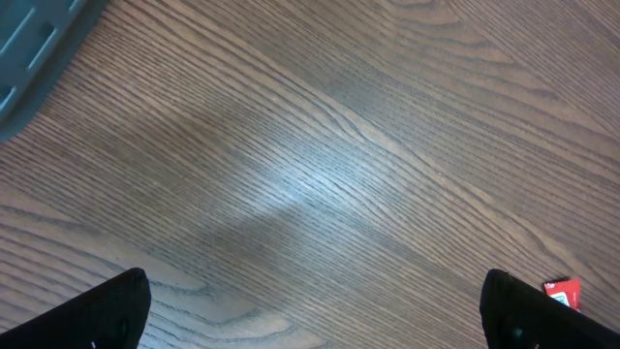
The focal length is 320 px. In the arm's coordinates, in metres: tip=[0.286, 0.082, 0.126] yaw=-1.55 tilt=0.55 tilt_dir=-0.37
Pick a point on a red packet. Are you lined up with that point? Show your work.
Red packet: pixel (563, 291)
Going straight down, the gripper lands at: (267, 231)
Error right in the image: about 0.267 m
Error up in the image: about -0.060 m
Image right, in the arm's axes = (cos(yaw), sin(yaw)) = (cos(-1.55), sin(-1.55)) = (0.021, -1.000)
Image up, in the arm's axes = (-sin(yaw), cos(yaw)) = (1.000, 0.021)
Move = error right * image right + error up * image up = 0.267 * (0.021, -1.000) + (-0.060) * (1.000, 0.021) = (-0.054, -0.268) m
New position = tip + move = (0.286, 0.082) + (-0.054, -0.268) = (0.232, -0.186) m
Length of the move = sqrt((-0.054)^2 + (-0.268)^2) = 0.273 m
Lined up (within 0.02 m)? 0.273 >= 0.02, so no
